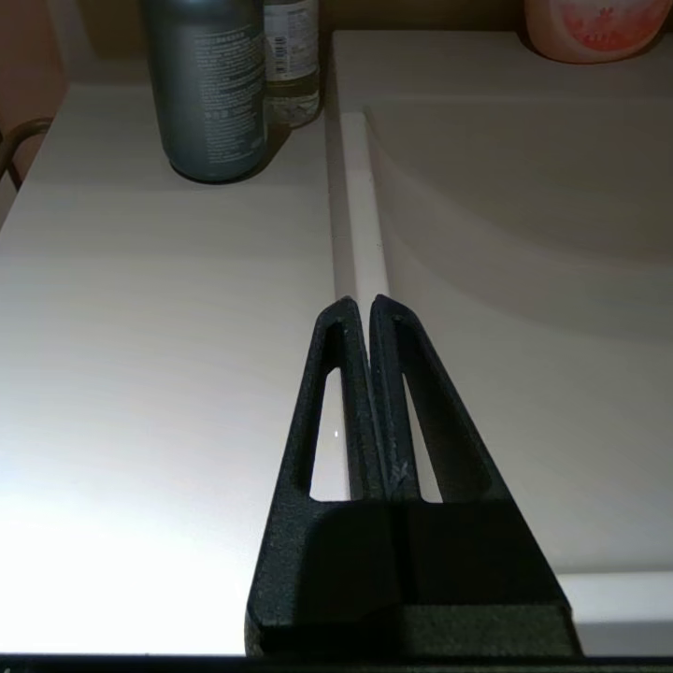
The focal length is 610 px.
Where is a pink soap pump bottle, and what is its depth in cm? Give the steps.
Location: (585, 31)
Opposite edges: (528, 31), (657, 31)
Size in pixels = 657 − 528 = 129 px
Physical size ≈ 8.9 cm
Depth = focal length × physical size ÷ size in pixels = 610 × 8.9 ÷ 129 = 42.1 cm
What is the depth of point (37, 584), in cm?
26.0
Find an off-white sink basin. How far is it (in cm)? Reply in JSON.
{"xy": [556, 213], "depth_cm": 46.2}
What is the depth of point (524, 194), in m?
0.455
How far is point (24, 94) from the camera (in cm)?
55.4
